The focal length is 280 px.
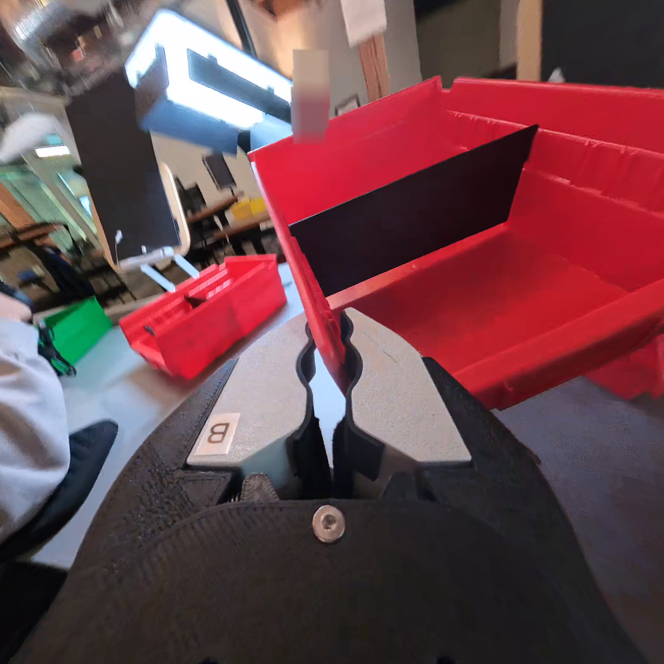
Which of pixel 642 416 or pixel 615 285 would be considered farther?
pixel 642 416

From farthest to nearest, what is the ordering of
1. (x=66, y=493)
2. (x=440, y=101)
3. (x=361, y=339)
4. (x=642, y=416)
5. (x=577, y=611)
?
(x=66, y=493) → (x=440, y=101) → (x=642, y=416) → (x=361, y=339) → (x=577, y=611)

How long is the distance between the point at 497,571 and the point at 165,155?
6.15 m

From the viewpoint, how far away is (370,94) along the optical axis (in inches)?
87.32

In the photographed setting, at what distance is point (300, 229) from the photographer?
19.8cm

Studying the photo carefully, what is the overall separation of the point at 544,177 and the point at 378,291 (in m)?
0.15

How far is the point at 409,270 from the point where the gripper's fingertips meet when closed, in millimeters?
138

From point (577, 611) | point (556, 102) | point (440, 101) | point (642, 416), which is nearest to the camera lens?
point (577, 611)

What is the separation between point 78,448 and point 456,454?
553mm

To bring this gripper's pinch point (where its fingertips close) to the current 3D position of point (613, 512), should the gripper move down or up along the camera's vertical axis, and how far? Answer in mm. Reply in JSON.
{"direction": "down", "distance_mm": 136}

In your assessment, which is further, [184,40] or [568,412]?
[184,40]

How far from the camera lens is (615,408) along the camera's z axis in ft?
0.81

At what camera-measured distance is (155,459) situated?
2.52 inches

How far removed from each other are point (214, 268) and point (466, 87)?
0.61 m

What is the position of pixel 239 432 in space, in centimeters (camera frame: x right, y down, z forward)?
(-2.3, 2.5, 7.0)

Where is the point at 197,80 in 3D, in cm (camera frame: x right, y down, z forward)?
(-21.6, -40.5, 44.9)

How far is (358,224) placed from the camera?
20.9cm

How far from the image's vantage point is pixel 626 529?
0.19 metres

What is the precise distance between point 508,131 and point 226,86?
0.49 metres

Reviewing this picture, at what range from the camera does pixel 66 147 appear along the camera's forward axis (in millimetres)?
4335

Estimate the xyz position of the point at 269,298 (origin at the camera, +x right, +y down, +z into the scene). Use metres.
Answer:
(-0.135, -0.071, 0.599)

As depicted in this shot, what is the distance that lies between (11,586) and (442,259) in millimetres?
570

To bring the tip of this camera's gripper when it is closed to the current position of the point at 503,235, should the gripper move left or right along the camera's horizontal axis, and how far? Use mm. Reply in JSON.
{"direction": "right", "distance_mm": 154}

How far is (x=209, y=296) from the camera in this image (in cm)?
68.7

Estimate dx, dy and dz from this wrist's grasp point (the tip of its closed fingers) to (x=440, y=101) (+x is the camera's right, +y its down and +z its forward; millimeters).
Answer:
(111, -225, 140)

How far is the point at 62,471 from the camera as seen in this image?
0.36 m

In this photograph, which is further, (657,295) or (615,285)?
(615,285)
